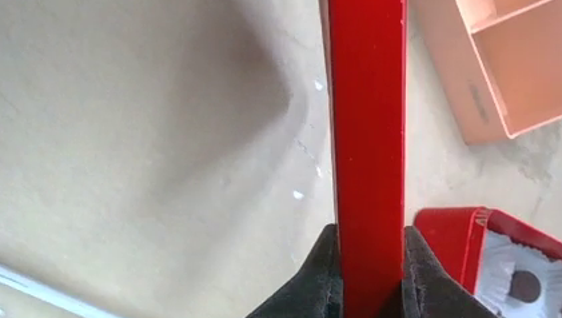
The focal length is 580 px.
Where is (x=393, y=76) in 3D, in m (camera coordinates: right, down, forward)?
(0.017, -0.013, 0.089)

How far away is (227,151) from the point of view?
0.34 m

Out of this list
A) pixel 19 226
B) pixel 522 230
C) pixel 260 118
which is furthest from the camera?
pixel 522 230

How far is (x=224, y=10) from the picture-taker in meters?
0.34

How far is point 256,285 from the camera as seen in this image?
0.34 metres

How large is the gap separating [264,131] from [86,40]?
106 mm

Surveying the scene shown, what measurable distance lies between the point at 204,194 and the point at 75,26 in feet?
0.34

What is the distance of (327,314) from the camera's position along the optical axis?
0.09 meters

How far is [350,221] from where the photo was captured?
0.10 metres

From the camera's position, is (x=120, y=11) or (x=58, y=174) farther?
(x=120, y=11)

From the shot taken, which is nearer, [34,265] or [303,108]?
[34,265]

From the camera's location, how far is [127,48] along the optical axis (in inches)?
12.42

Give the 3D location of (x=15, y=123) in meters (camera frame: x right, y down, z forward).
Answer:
(-0.119, -0.016, 0.287)

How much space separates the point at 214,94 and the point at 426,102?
0.17m

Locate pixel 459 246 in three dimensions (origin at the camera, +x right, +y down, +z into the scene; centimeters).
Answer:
(11.4, 5.6, 35.7)

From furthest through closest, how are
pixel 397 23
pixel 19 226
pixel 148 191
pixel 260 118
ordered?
pixel 260 118 > pixel 148 191 > pixel 19 226 > pixel 397 23

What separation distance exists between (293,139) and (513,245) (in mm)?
197

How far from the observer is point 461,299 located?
3.51 inches

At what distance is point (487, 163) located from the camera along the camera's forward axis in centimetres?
45.2

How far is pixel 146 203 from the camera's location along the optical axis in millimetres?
312

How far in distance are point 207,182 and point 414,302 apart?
0.25 m

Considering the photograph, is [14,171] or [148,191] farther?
[148,191]

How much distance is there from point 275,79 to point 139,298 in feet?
0.48
